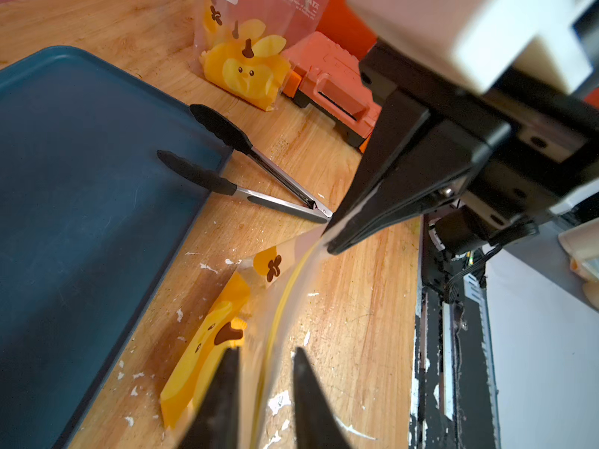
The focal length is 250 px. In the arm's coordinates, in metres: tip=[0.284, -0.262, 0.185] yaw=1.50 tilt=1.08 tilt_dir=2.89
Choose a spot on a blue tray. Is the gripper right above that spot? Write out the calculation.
Blue tray: at (49, 216)
Going straight down, the gripper lands at: (211, 378)
Error right in the image ≈ -0.170 m
Error up in the image ≈ 0.124 m
Image right, in the arm's axes = (cos(yaw), sin(yaw)) = (cos(1.50), sin(1.50)) = (0.071, 0.997)
Image up, in the arm's axes = (-sin(yaw), cos(yaw)) = (-0.997, 0.071)
Move = error right * image right + error up * image up = -0.170 * (0.071, 0.997) + 0.124 * (-0.997, 0.071) = (-0.136, -0.161) m
Target = tip + move = (0.284, -0.262) + (-0.136, -0.161) = (0.148, -0.423) m
Length of the move = sqrt((-0.136)^2 + (-0.161)^2) = 0.211 m
Lined up (within 0.02 m)? 0.211 >= 0.02, so no
